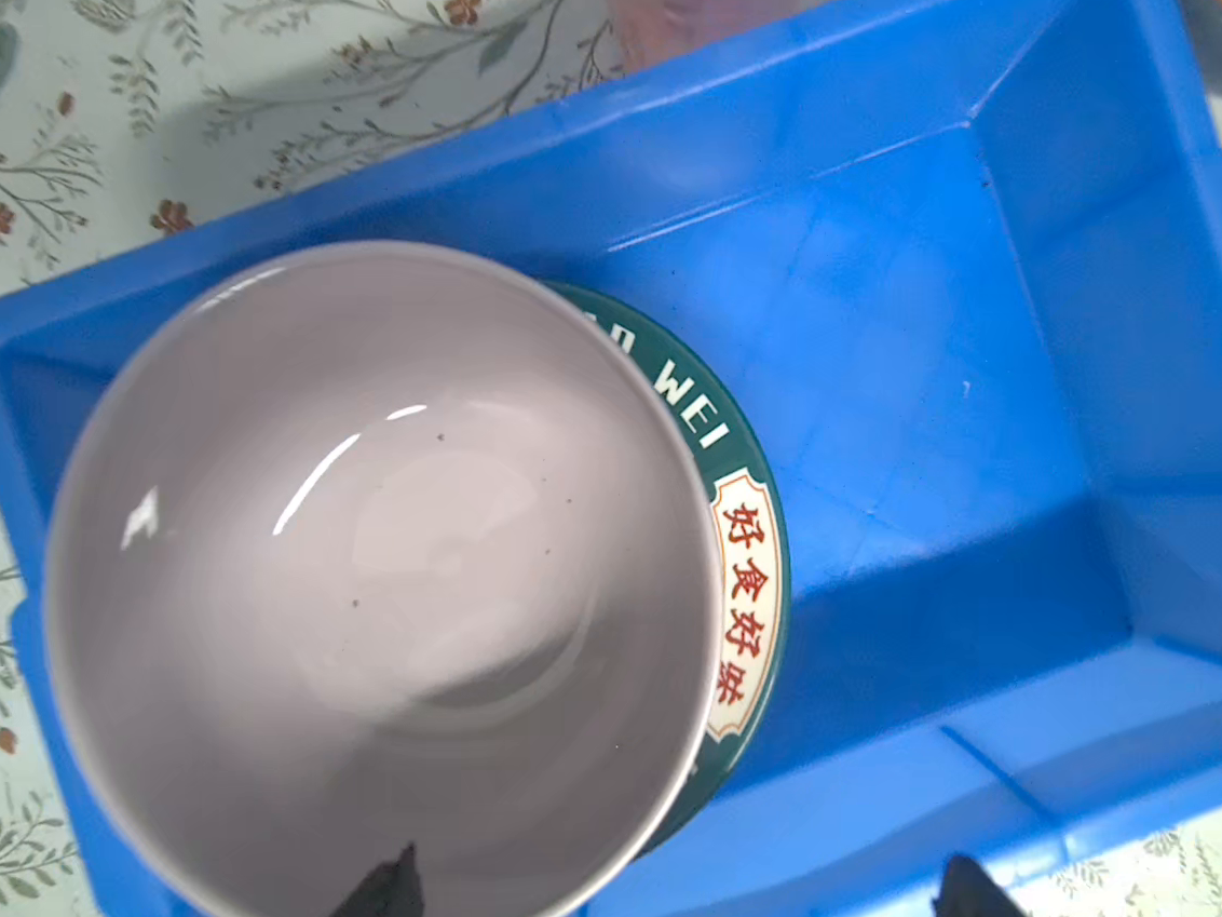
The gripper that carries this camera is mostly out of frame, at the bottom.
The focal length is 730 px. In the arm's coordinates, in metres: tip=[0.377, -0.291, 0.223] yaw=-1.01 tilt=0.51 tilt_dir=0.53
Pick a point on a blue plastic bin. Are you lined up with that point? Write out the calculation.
Blue plastic bin: at (1033, 510)
Where the gripper would land: (656, 727)
Offset right in the picture ≈ 0.157 m
Offset up in the picture ≈ 0.050 m
Picture right, in the arm's axes = (cos(yaw), sin(yaw)) = (cos(-1.01), sin(-1.01)) = (0.532, -0.847)
Picture up, in the arm's axes = (-sin(yaw), cos(yaw)) = (0.847, 0.532)
Move = offset right * picture right + offset up * picture up = 0.157 * (0.532, -0.847) + 0.050 * (0.847, 0.532) = (0.126, -0.106) m
Target = tip + move = (0.377, -0.291) + (0.126, -0.106) = (0.503, -0.397) m
Distance to move = sqrt(0.126^2 + (-0.106)^2) = 0.165 m
Lined up (within 0.02 m)? 0.165 >= 0.02, so no
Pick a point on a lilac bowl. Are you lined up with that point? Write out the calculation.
Lilac bowl: at (372, 599)
Where the gripper would land: (656, 727)
Offset right in the picture ≈ -0.086 m
Offset up in the picture ≈ 0.025 m
Picture right, in the arm's axes = (cos(yaw), sin(yaw)) = (cos(-1.01), sin(-1.01)) = (0.532, -0.847)
Picture up, in the arm's axes = (-sin(yaw), cos(yaw)) = (0.847, 0.532)
Move = offset right * picture right + offset up * picture up = -0.086 * (0.532, -0.847) + 0.025 * (0.847, 0.532) = (-0.025, 0.086) m
Target = tip + move = (0.377, -0.291) + (-0.025, 0.086) = (0.352, -0.205) m
Distance to move = sqrt((-0.025)^2 + 0.086^2) = 0.090 m
Lined up (within 0.02 m)? 0.090 >= 0.02, so no
